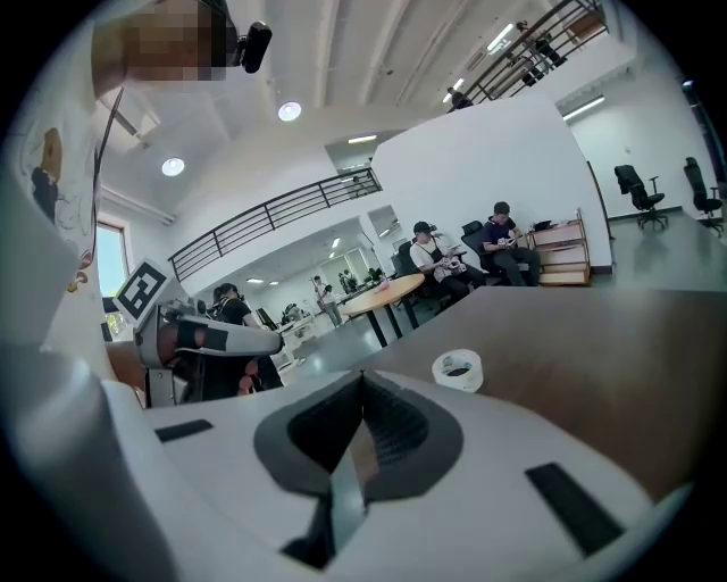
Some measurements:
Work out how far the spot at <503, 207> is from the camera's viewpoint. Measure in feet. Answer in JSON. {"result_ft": 5.2}
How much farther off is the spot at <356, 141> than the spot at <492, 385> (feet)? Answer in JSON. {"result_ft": 15.7}
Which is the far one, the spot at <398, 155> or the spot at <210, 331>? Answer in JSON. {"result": "spot at <398, 155>"}
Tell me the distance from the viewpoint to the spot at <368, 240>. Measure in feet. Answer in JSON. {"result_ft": 12.2}
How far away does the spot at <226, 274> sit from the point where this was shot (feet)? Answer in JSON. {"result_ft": 12.0}
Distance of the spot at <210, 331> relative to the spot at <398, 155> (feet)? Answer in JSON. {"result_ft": 14.4}
